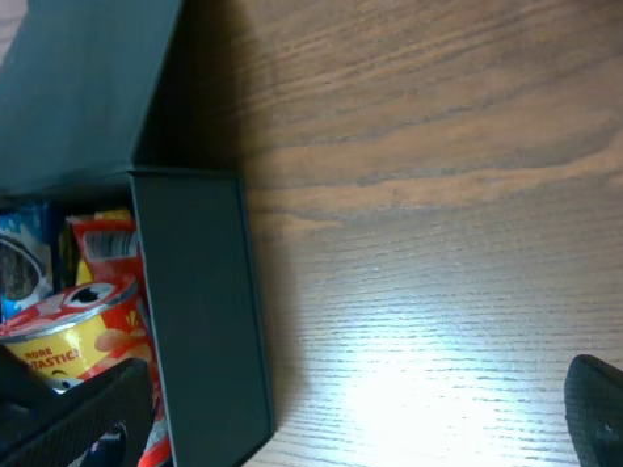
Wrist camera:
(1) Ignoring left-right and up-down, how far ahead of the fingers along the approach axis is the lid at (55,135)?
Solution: That'd be 17.9cm.
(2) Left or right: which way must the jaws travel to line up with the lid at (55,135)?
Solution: Left for the lid at (55,135).
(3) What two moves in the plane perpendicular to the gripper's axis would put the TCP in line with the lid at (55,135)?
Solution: Shift 17.8cm to the left and 2.0cm up.
